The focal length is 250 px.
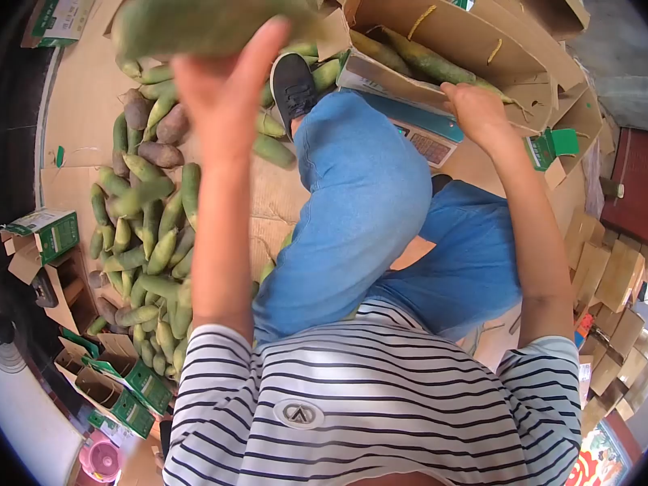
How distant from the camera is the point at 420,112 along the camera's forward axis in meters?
0.49

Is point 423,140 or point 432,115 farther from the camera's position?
point 423,140

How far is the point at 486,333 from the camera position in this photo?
0.84 meters

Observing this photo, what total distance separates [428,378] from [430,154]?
22.21 inches

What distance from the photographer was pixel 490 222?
328 mm

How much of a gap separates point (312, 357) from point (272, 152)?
49.6 cm

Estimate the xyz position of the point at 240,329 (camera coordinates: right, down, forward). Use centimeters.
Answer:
(-10.0, 10.3, 27.5)

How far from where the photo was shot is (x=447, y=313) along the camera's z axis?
364 mm

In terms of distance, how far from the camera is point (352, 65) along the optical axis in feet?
0.99

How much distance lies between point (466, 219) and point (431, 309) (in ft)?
0.55

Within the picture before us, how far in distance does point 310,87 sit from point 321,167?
0.35m

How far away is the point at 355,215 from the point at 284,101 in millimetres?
420

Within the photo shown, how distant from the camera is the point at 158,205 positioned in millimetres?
612

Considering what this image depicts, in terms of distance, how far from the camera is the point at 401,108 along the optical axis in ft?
1.63

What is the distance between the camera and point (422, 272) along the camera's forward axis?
416 mm

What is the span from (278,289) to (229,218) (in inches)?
5.82

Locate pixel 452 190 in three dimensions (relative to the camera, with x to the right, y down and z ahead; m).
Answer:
(0.284, -0.116, 0.488)

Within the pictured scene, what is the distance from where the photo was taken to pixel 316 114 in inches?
15.89

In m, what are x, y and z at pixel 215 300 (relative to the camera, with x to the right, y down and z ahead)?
(-0.123, 0.065, 0.259)
